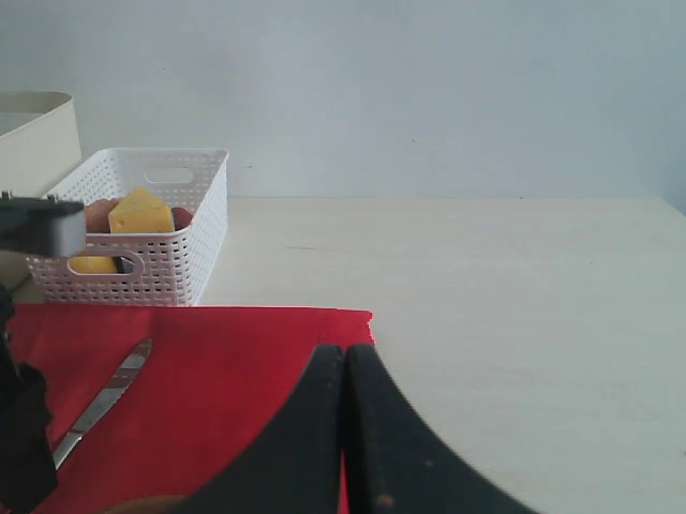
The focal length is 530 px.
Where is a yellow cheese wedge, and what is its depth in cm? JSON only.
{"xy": [142, 211], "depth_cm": 46.8}
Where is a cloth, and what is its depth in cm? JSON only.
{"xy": [222, 368], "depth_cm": 40.0}
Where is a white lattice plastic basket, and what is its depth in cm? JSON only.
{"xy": [175, 261], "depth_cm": 43.9}
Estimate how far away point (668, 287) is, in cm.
52.4
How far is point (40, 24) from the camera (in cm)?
60.4
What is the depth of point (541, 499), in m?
0.322
